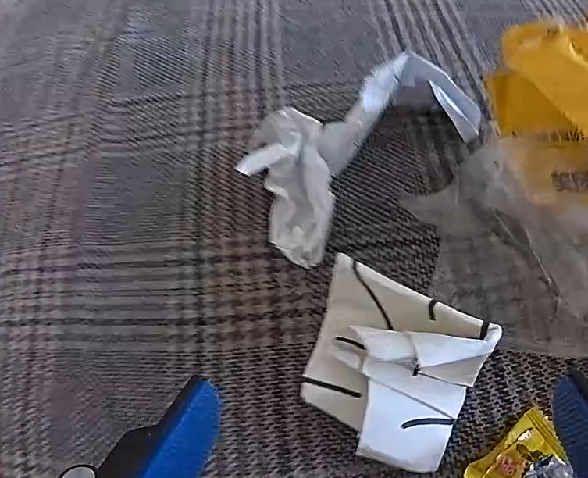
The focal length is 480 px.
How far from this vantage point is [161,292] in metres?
0.209

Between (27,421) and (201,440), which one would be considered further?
(27,421)

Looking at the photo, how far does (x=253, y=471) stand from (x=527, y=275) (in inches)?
5.64

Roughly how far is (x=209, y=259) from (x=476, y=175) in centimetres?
12.0

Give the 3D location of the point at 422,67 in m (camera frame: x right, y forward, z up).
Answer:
(0.061, 0.222, 0.086)

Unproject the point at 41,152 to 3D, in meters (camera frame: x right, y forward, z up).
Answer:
(-0.156, 0.262, 0.052)

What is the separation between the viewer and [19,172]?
0.257 m

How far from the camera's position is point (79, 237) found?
0.751 ft

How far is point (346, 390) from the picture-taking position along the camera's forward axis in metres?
0.168

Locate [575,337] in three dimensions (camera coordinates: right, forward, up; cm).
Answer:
(12.0, 17.8, -4.3)

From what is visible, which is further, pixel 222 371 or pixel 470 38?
pixel 470 38

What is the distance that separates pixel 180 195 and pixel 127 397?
0.100 metres

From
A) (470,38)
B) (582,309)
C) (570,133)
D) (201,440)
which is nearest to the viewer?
(201,440)

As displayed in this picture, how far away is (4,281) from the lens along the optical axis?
0.221 metres

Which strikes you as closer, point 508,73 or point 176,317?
point 508,73

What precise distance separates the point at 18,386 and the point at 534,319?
0.238m

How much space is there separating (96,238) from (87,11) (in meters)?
0.226

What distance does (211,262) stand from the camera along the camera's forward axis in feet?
0.703

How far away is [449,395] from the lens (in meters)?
0.162

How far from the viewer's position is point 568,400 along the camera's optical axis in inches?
3.60

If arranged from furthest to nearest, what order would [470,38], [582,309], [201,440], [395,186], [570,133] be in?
[470,38] > [395,186] > [582,309] > [570,133] > [201,440]

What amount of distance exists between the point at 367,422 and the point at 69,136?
0.759 ft

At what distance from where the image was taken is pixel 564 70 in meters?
0.132
